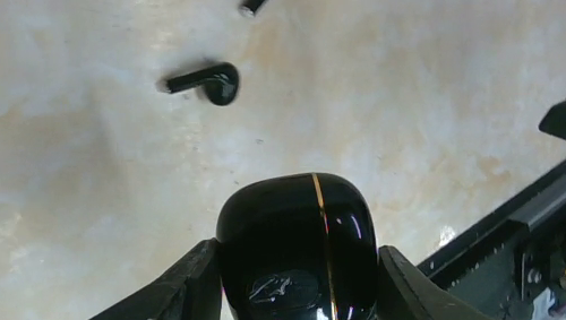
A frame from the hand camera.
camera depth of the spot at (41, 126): 7.2 in
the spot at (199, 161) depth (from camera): 8.8 in
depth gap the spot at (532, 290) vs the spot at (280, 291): 12.3 in
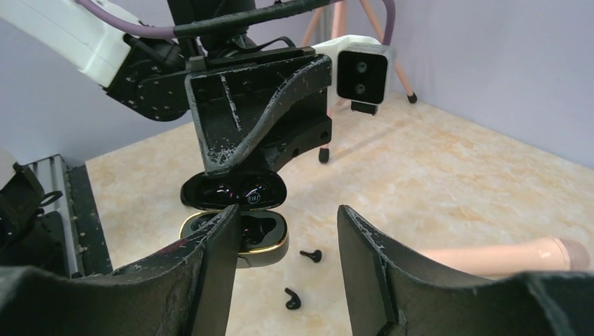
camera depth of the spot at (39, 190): 15.2 in
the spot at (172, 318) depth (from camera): 2.6 in
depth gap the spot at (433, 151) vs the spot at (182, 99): 11.8 in
